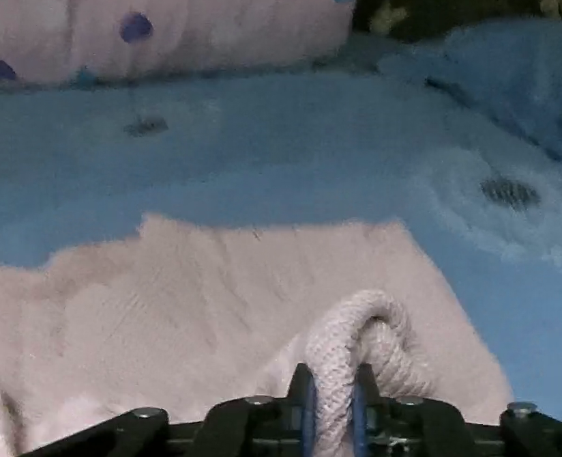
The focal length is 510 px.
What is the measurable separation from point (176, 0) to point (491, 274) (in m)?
0.503

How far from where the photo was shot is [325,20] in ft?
2.152

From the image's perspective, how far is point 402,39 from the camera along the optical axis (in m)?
0.960

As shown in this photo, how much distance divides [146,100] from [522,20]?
1.870ft

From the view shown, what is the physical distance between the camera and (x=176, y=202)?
1.232 feet

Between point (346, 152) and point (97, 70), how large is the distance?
0.370 meters

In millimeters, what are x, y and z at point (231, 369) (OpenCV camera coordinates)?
(-23, 64, 228)

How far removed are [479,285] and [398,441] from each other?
22.2cm

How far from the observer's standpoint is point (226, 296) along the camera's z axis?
0.270 meters

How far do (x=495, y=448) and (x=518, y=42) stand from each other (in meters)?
0.697

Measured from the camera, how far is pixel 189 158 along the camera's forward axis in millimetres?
455

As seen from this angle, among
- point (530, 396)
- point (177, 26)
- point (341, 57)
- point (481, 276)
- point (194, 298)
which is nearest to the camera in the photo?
point (530, 396)

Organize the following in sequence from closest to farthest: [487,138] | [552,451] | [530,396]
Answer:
[552,451]
[530,396]
[487,138]

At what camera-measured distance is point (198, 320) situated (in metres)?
0.256

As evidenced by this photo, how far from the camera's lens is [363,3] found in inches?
40.75

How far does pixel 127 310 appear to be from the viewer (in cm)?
26.2

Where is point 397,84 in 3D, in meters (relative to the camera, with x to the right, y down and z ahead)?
(0.161, -0.206, 0.692)

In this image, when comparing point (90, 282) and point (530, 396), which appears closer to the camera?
point (530, 396)

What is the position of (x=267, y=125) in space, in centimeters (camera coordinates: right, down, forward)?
(-1.6, -10.7, 52.7)

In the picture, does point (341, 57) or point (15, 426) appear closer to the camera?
point (15, 426)

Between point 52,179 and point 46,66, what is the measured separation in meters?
0.276

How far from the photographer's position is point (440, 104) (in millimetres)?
616
